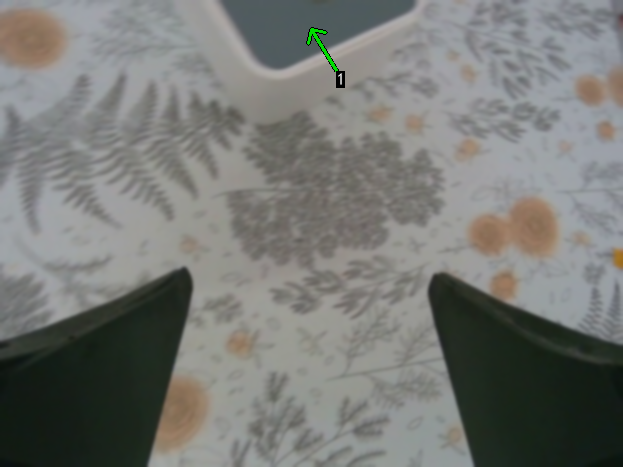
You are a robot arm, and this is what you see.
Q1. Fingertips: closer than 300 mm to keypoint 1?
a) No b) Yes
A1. b)

